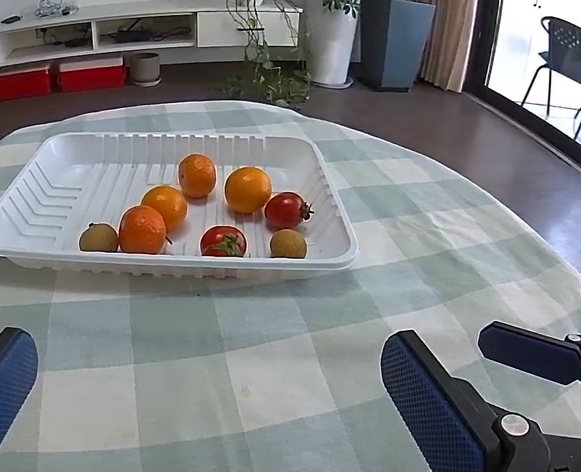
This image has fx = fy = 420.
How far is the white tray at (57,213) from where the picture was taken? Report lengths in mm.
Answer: About 322 millimetres from the camera.
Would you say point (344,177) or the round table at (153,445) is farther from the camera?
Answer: Point (344,177), by depth.
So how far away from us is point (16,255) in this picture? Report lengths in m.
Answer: Approximately 0.237 metres.
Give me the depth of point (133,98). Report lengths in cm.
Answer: 182.9 centimetres or so.
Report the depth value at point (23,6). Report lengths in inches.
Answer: Somewhere near 63.9 inches.
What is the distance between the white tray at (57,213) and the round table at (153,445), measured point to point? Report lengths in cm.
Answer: It's about 22.8 centimetres.
